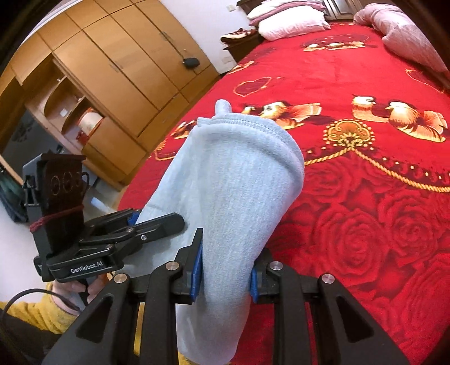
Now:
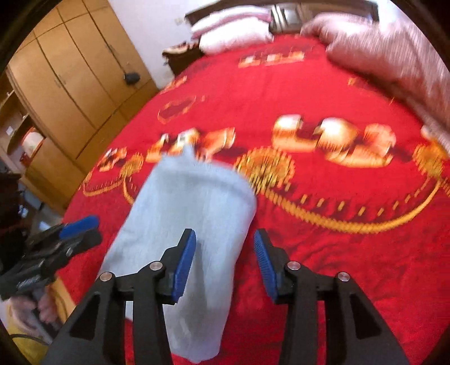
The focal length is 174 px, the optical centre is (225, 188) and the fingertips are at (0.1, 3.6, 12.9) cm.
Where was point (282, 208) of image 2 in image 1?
[370, 164]
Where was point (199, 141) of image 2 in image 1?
[287, 111]
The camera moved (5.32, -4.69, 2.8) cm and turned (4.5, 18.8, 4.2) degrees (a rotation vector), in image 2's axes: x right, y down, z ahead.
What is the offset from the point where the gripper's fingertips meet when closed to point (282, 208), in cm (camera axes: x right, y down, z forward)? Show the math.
Same point in image 1: (370, 164)
Lens distortion: too large to triangulate
Depth by eye ≈ 17.9 cm
Right of the camera ≈ 6.1 cm
Down from the camera ≈ 2.2 cm
Offset = (right, down, depth) - fingertips = (6.1, 2.2, 17.9) - (0.1, 3.6, 12.9) = (6.0, -1.4, 5.0) cm
Between the fingers? no
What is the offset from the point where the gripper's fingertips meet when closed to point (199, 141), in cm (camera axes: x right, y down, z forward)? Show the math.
Same point in image 1: (287, 111)
Lens distortion: too large to triangulate
Depth by eye ≈ 30.7 cm
Right of the camera ≈ -4.7 cm
Down from the camera ≈ -8.6 cm
Offset = (right, down, depth) - fingertips = (-4.7, -8.6, 30.7) - (0.1, 3.6, 12.9) = (-4.8, -12.2, 17.8) cm
Between the fingers? no
